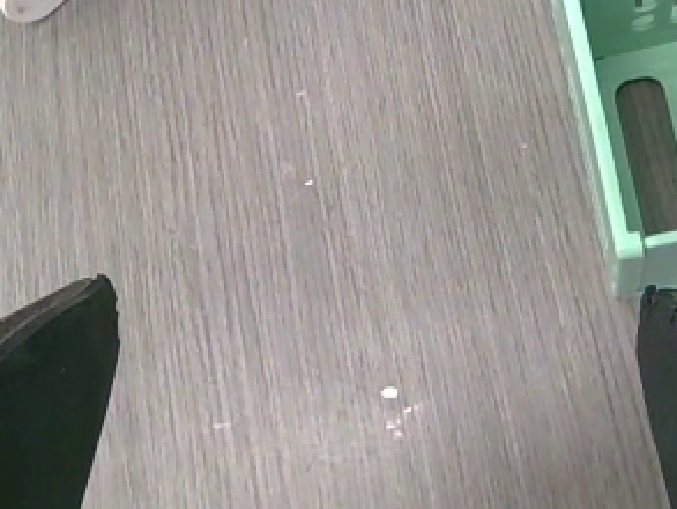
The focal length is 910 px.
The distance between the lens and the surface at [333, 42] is 13.2 in.
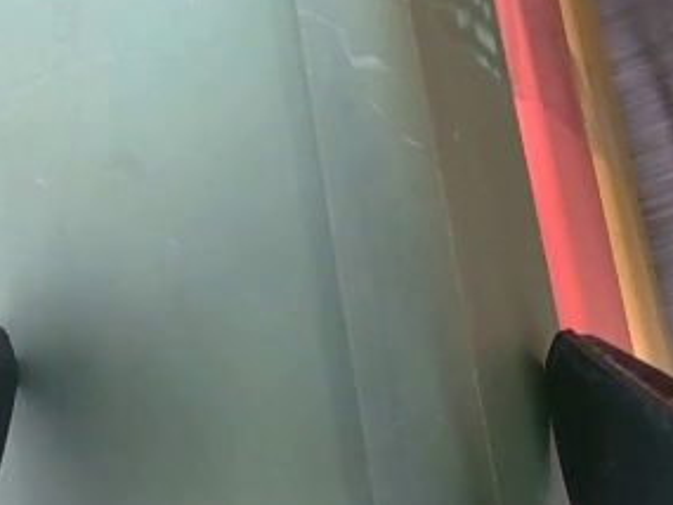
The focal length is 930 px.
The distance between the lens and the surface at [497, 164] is 5.5 in.
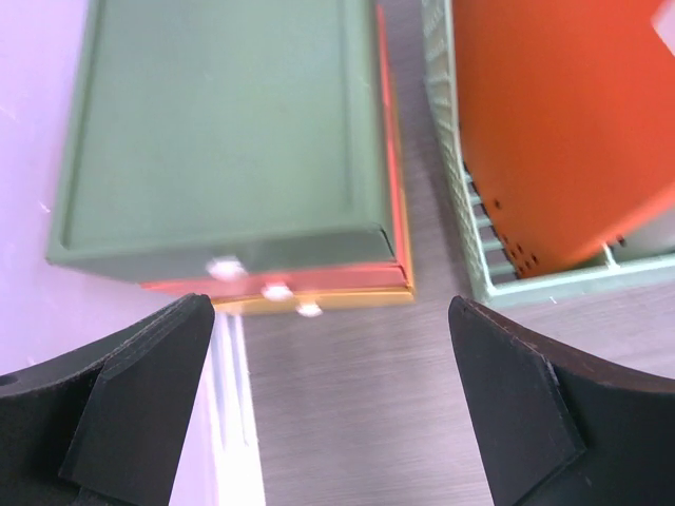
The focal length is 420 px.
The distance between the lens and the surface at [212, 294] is 12.9 in.
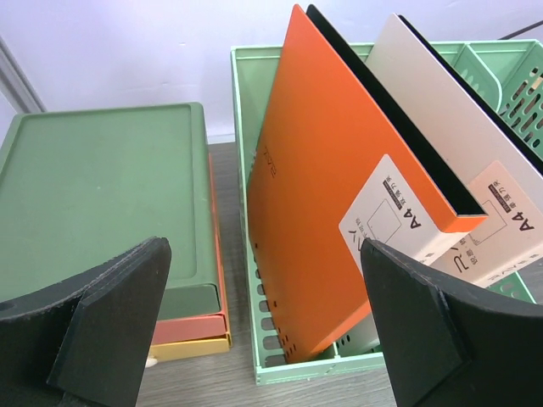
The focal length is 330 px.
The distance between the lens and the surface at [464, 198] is 6.8 in.
